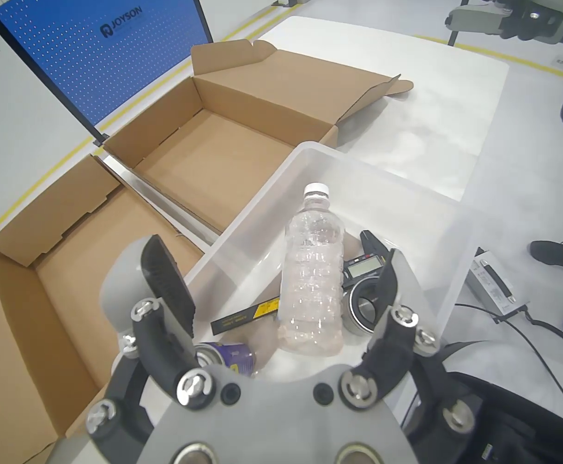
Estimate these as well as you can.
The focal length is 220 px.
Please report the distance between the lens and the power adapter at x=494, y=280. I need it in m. about 0.841 meters
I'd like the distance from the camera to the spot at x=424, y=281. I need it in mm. about 261 millimeters
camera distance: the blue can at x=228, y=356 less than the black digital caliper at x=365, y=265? yes
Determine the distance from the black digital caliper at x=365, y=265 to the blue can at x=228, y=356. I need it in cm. about 17.9 centimeters
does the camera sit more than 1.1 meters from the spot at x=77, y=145 yes
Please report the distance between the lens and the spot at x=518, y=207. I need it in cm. about 103.8 centimeters
